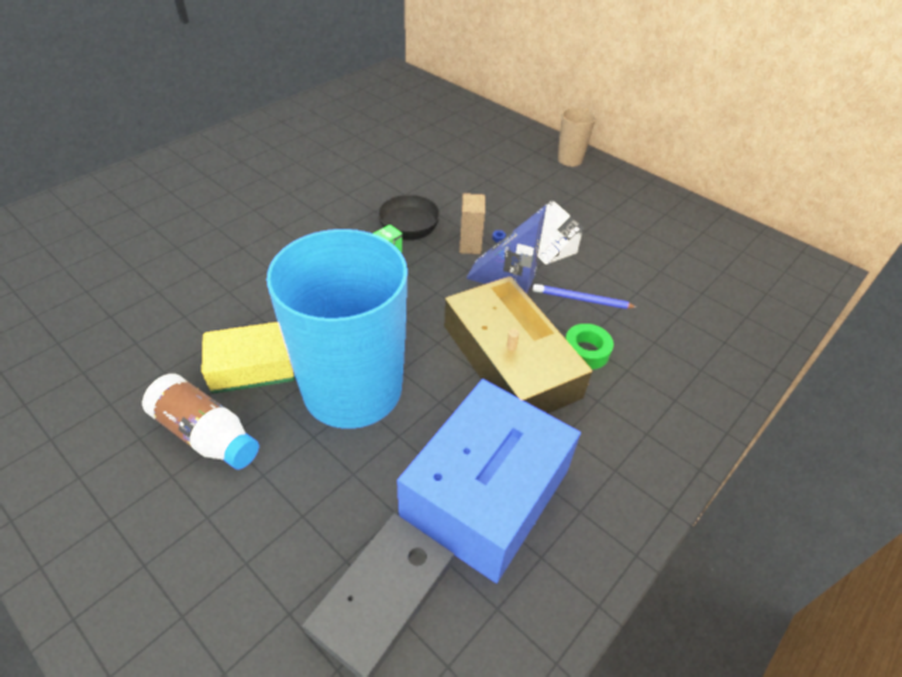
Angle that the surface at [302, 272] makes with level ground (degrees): 88
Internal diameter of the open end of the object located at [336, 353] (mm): 115
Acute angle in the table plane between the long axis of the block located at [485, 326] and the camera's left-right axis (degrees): 62
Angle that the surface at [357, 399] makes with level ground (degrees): 87
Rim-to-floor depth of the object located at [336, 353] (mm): 159
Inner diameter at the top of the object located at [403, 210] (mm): 83
